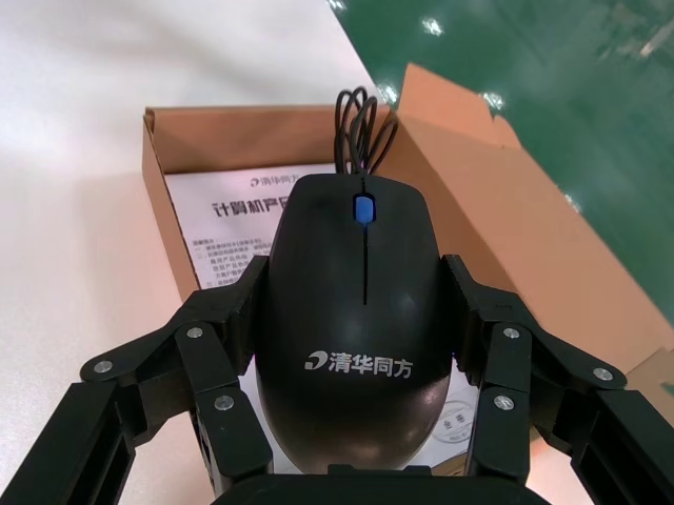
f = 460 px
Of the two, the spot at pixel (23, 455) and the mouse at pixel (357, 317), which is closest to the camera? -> mouse at pixel (357, 317)
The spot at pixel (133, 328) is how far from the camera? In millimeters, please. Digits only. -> 233
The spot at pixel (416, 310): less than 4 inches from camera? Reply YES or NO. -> NO
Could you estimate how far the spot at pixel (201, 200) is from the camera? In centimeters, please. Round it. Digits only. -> 29
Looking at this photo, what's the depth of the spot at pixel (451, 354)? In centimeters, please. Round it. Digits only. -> 14
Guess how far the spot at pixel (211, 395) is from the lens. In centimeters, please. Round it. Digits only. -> 9
